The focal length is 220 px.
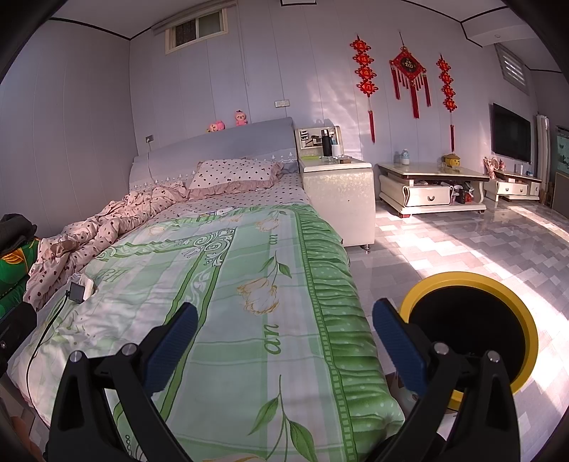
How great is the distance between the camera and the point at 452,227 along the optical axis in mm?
1589

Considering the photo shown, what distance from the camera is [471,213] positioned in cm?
180.7

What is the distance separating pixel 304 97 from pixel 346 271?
2.272m

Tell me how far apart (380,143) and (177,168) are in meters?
2.312

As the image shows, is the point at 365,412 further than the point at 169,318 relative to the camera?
No

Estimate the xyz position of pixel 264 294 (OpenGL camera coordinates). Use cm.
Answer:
(-3.9, -10.1, -41.9)

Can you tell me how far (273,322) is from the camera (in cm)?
34.3

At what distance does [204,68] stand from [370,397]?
2.978m

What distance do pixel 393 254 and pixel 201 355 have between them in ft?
4.662

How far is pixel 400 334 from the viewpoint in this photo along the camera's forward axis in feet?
0.243

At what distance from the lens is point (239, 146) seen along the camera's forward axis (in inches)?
78.99

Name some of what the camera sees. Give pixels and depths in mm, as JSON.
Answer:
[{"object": "tiled floor", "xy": [462, 235], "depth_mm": 1452}]

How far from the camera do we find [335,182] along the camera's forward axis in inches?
51.51

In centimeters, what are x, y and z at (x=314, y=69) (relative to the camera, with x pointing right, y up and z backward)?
(33.3, 193.1, -186.5)

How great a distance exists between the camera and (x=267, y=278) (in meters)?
0.463

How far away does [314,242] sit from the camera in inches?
22.61

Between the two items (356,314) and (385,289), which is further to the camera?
(385,289)
